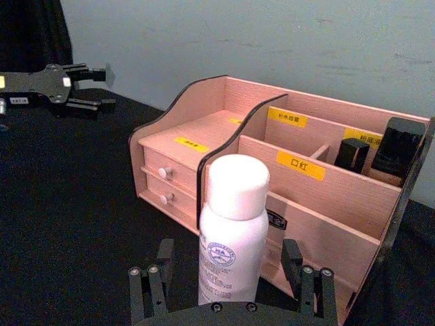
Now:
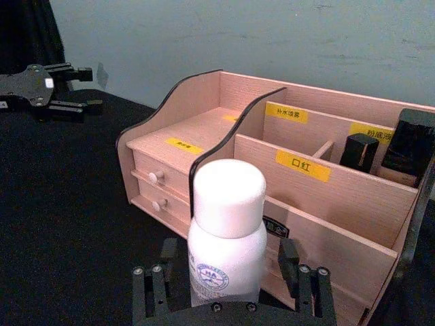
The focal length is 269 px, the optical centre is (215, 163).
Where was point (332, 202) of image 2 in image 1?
[326, 199]
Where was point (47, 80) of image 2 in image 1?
[64, 79]
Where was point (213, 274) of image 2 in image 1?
[222, 252]
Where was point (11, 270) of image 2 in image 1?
[30, 253]
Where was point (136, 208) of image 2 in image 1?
[144, 201]
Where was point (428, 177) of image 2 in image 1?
[410, 178]
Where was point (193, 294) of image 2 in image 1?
[202, 272]
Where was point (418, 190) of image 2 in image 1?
[401, 189]
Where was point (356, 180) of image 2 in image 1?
[348, 179]
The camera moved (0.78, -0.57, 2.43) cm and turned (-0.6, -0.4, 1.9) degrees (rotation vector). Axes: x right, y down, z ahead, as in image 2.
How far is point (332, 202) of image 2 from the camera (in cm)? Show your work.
Same point in image 1: (326, 199)
Lens distortion: small
Corrected for the turn = (326, 199) rotated by (0.6, 0.4, -1.9) degrees = (329, 193)
Parallax in y = 193 - 202 = -9 px, too small to triangulate
Estimated depth ≈ 23.2 cm
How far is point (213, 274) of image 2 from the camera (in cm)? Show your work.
Same point in image 1: (222, 252)
Lens distortion: small
Corrected for the turn = (222, 252) rotated by (0.6, 0.4, -1.9) degrees = (227, 249)
Parallax in y = 249 - 274 = -25 px
Pixels from centre = 249 - 163 = 86 px
Depth = (focal length × move down - pixels from centre × move ahead) / parallax = (269 × (-0.57) - 86 × 2.43) / (-25) = (-153.33 - 208.98) / (-25) = -362.31 / (-25) = 14.5 cm
